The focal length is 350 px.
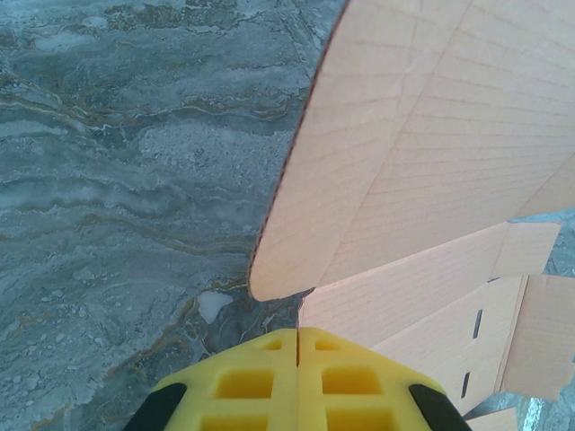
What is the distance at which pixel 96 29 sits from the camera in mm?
269

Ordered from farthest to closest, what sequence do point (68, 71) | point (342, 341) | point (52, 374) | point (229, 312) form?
point (68, 71) → point (229, 312) → point (52, 374) → point (342, 341)

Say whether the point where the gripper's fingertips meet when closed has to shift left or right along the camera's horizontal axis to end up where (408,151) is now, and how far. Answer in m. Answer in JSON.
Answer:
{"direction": "right", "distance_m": 0.025}

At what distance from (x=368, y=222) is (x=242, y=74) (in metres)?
0.250

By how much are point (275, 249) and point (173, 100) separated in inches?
9.28

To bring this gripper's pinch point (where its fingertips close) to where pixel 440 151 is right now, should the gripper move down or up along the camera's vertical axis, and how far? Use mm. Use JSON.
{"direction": "up", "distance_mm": 52}

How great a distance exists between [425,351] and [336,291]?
0.307 ft

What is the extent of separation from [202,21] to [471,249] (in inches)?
11.30

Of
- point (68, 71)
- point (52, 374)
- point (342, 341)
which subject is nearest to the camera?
point (342, 341)

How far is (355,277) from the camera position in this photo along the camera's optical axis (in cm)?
11.3

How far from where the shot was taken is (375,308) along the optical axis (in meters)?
0.128

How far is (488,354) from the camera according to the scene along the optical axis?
230 mm

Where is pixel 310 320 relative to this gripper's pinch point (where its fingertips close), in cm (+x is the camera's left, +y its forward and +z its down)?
(-0.4, 1.1, -0.4)

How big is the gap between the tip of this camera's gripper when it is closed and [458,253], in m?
0.104

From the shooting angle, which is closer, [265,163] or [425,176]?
[425,176]

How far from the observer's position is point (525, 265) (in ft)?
0.691

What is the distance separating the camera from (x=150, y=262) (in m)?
0.218

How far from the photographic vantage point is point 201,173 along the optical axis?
25.3cm

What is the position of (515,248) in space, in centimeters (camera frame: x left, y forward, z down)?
(-12.8, 20.0, 1.8)

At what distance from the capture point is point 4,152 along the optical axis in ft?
0.699

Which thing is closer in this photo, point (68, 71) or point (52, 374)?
point (52, 374)

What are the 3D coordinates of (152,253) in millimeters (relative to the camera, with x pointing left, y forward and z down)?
(88, 220, 24)

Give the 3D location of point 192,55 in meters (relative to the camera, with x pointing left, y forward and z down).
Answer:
(0.082, 0.291, -0.134)

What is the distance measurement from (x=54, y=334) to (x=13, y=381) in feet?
0.083

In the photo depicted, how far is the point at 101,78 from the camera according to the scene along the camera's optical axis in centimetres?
25.4

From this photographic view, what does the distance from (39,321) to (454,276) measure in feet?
0.707

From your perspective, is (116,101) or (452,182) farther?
(116,101)
